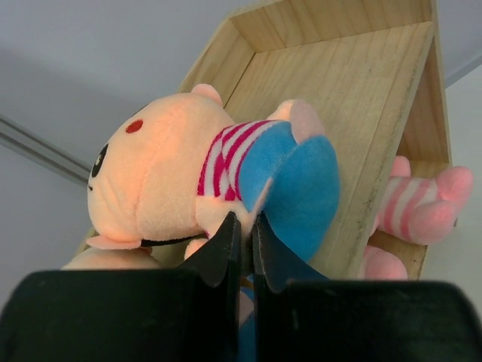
Input: Does the TCP fall short of the pink-and-white striped plush animal after 40 millimetres along its heading?
Output: Yes
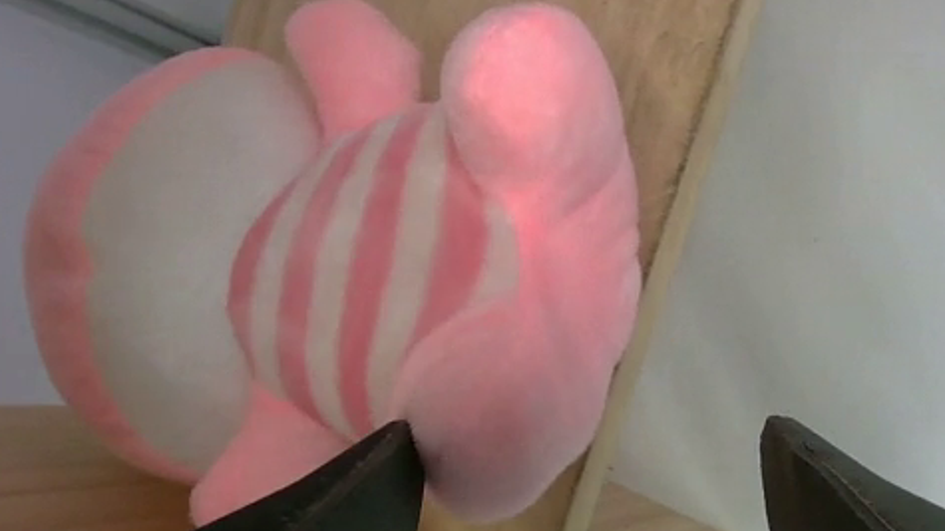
Input: Does the TCP fall short of the shelf board at (38,508) after 40 millimetres along its heading?
Output: No
